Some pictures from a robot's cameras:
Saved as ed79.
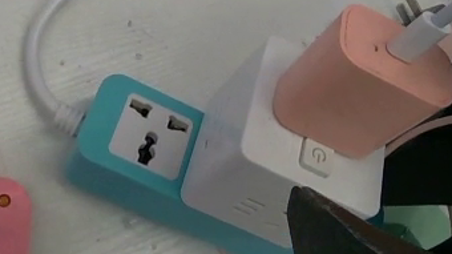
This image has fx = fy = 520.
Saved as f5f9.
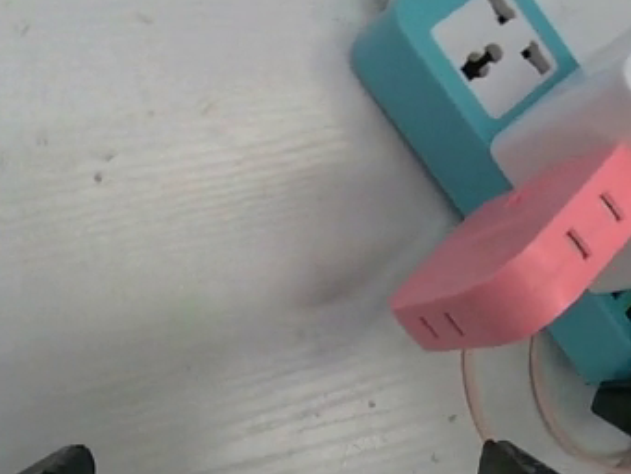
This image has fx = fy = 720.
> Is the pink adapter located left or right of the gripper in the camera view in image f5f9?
Right
